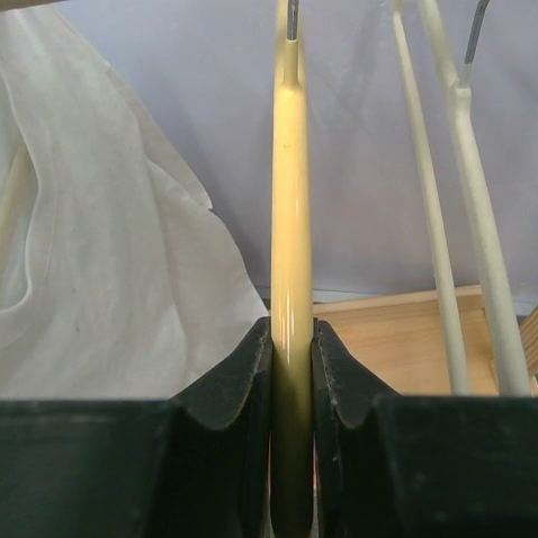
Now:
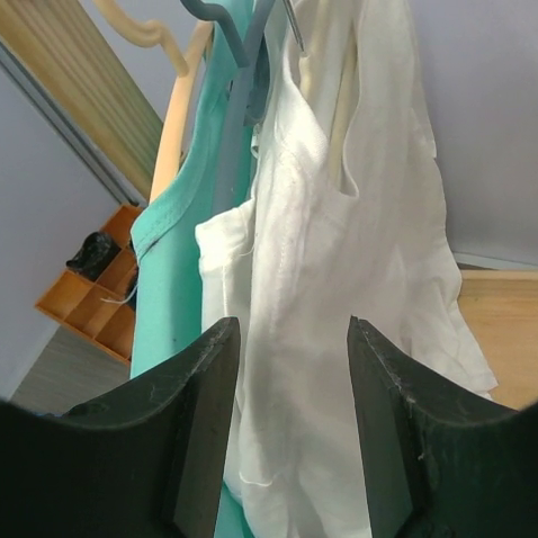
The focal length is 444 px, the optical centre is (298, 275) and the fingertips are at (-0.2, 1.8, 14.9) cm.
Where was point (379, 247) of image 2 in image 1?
[131, 321]
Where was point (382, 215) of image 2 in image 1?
[125, 289]
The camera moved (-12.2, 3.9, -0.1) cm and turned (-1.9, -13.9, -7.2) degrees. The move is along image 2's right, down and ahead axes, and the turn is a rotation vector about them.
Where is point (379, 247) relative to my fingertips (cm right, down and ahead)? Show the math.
Match in image 1: (131, 321)
Lens distortion: small
Corrected for the turn = (131, 321) rotated by (1.9, 13.9, 7.2) degrees = (243, 290)
Disparity in x = 243 - 379 = -136 px
Pixels from centre = 243 - 298 = -55 px
Depth = (focal length * move right - pixels from centre * move ahead) / disparity = (444 * (-12.2) - (-55) * (-0.1)) / (-136) = (-5416.8 - 5.5) / (-136) = -5422.3 / (-136) = 39.9 cm
Right of the camera = (x - centre x) * depth / focal length = (379 - 298) * 39.9 / 444 = 7.3 cm
Down from the camera = (y - centre y) * depth / focal length = (247 - 275) * 39.9 / 444 = -2.5 cm
Offset = (right, down, depth) - fingertips = (7.3, -2.5, 39.9) - (-0.2, 1.8, 14.9) = (7.5, -4.3, 25.0) cm
Is that point where the fingertips would close? no
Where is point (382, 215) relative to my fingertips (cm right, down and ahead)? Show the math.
Match in image 1: (125, 289)
Lens distortion: small
Corrected for the turn = (125, 289) rotated by (1.9, 13.9, 7.2) degrees = (241, 260)
Disparity in x = 241 - 382 = -141 px
Pixels from centre = 241 - 298 = -57 px
Depth = (focal length * move right - pixels from centre * move ahead) / disparity = (444 * (-12.2) - (-57) * (-0.1)) / (-141) = (-5416.8 - 5.7) / (-141) = -5422.5 / (-141) = 38.5 cm
Right of the camera = (x - centre x) * depth / focal length = (382 - 298) * 38.5 / 444 = 7.3 cm
Down from the camera = (y - centre y) * depth / focal length = (215 - 275) * 38.5 / 444 = -5.2 cm
Offset = (right, down, depth) - fingertips = (7.3, -5.2, 38.5) - (-0.2, 1.8, 14.9) = (7.5, -7.0, 23.6) cm
Is that point where the fingertips would close? no
